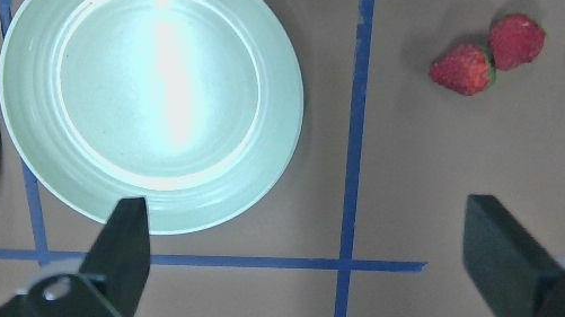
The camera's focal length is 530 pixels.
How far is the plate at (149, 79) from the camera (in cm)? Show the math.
True span ~ 19.5 cm
Edge pixels: (0, 90), (302, 90)
Apparent span = 302 - 0 = 302 px
Depth = focal length * true span / apparent span = 530 * 19.5 / 302 = 34.2 cm
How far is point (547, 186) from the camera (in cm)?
37.9
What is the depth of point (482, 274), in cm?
13.3
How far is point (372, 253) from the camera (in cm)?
40.4
